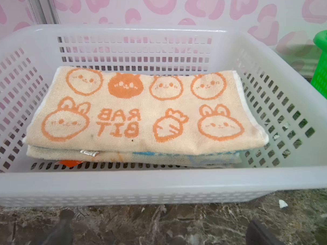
Q: Measure how far the cream towel at (x=143, y=111) is from the gripper's fingertips.
A: 0.152m.
